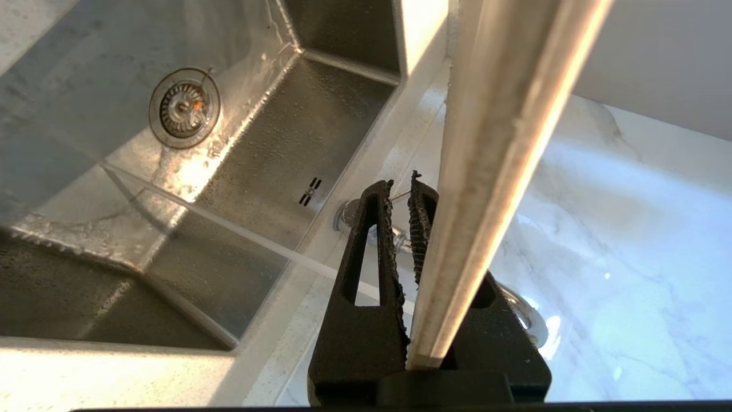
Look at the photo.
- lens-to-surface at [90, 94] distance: 15.2 inches
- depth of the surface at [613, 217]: 24.0 inches
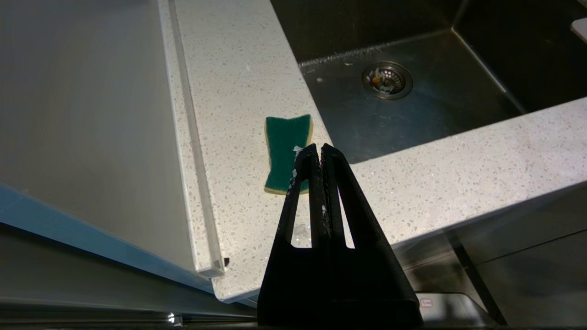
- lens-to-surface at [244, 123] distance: 15.3 inches
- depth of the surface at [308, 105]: 15.8 inches
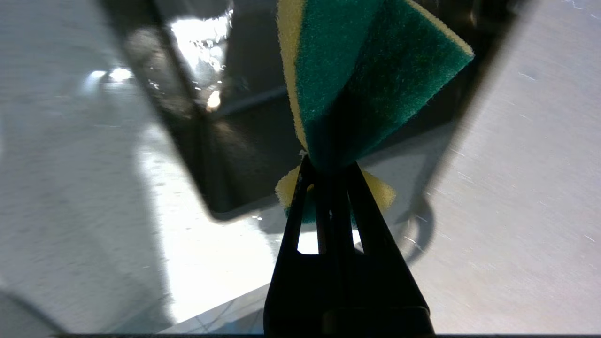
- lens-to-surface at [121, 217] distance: 9.0 inches
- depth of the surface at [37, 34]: 7.0 inches
